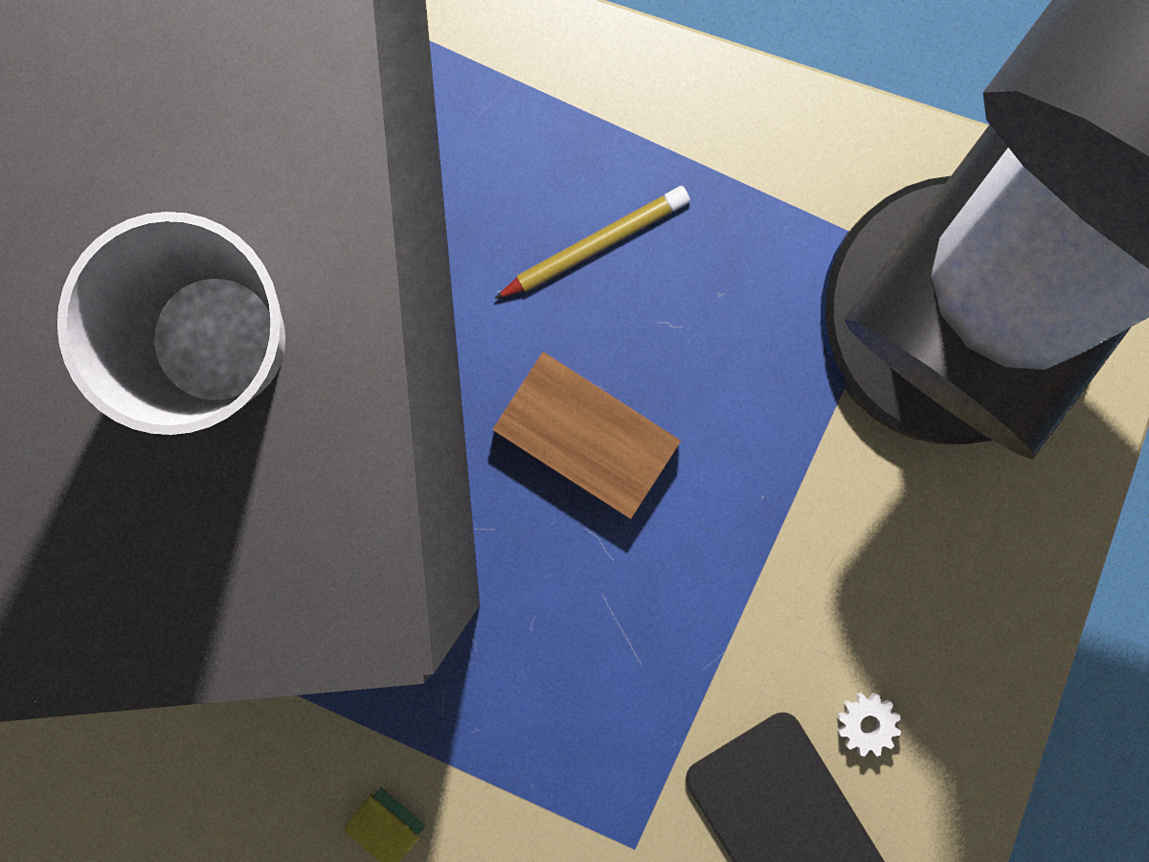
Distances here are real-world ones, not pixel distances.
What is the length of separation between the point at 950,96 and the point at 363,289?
126.1cm

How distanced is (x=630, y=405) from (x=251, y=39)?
1.630 ft

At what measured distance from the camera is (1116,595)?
210.6cm

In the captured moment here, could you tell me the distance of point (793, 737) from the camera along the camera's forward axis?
4.523 ft

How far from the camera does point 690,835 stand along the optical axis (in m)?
1.39

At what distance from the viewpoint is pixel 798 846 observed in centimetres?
137.8

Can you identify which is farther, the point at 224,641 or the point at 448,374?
the point at 448,374

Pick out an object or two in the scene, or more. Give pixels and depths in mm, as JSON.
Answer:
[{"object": "cup", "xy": [169, 324], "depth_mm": 925}, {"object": "block", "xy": [586, 435], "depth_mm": 1361}]

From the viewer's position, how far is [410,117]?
1.12 metres

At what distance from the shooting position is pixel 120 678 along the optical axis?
3.044ft

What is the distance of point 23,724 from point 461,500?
0.29 meters

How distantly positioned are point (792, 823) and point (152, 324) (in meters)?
0.58

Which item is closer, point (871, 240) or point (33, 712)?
point (33, 712)

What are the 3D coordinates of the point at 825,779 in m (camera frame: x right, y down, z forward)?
(0.133, 0.184, 1.378)

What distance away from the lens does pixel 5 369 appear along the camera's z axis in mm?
929

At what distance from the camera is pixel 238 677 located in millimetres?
928

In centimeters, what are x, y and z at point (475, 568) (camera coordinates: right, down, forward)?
(-5.2, 7.2, 136.9)

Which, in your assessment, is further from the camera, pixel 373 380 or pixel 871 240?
pixel 871 240
